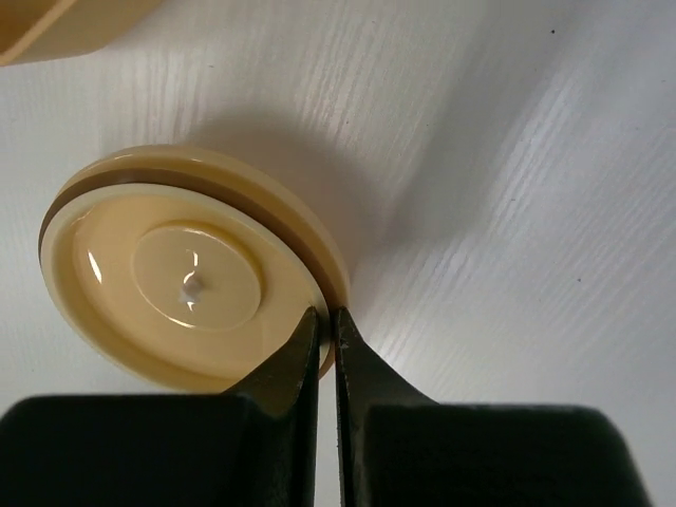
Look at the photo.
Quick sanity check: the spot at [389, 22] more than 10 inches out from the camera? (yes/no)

No

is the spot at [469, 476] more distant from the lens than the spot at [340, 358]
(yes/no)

No

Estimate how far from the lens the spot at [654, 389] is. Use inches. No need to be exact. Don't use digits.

Six inches

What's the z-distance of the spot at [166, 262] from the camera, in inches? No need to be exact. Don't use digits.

Six inches

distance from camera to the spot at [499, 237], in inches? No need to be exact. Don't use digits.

Six inches

